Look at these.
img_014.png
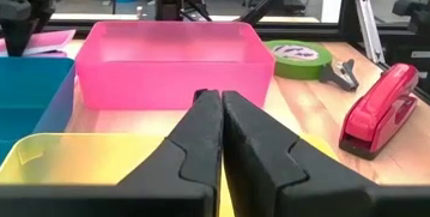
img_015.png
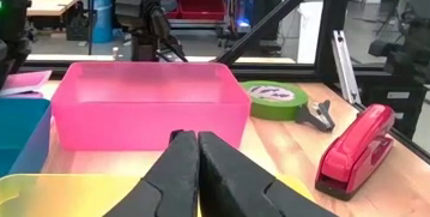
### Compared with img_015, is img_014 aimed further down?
yes

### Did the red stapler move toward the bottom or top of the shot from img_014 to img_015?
bottom

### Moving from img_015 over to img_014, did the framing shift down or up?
down

